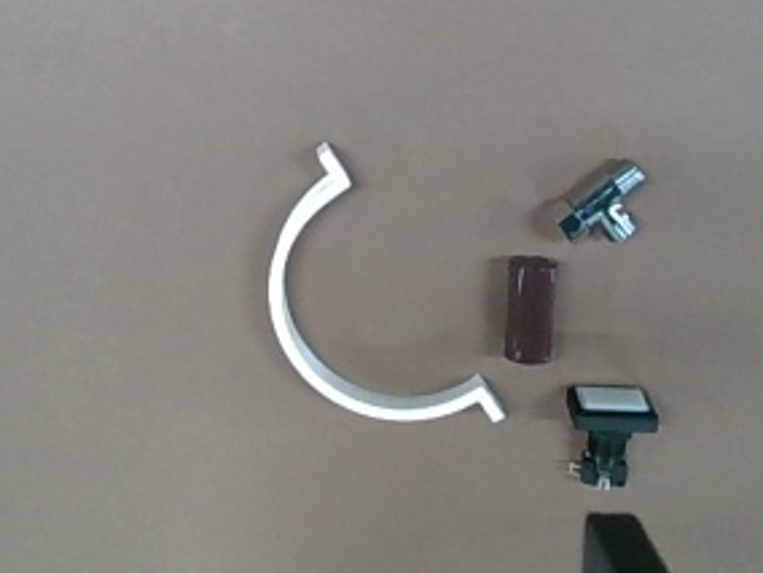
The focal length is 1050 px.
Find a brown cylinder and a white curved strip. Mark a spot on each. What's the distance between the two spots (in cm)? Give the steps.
Brown cylinder: pixel (533, 275), depth ~ 62.0 cm
White curved strip: pixel (474, 394), depth ~ 63.8 cm
Offset in the image plane ~ 8.1 cm
Depth offset = 63.8 - 62.0 = 1.8 cm
Straight-line distance = sqrt(offset in the image plane**2 + depth offset**2) = sqrt(8.1**2 + 1.8**2) = 8.3 cm
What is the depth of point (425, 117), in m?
0.630
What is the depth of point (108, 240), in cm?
64.9
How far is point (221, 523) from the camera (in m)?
0.679
